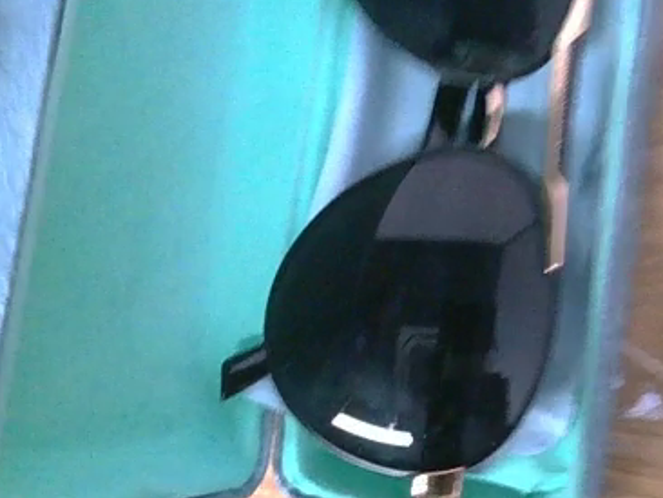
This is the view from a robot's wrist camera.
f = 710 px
Estimate the distance from the camera to the spot at (241,261). -> about 144 millimeters
Can you tell how far the spot at (156,325) is from the camera? -> about 127 millimeters
quick q: the spot at (182,138) under 300 millimeters from the cam? -> yes
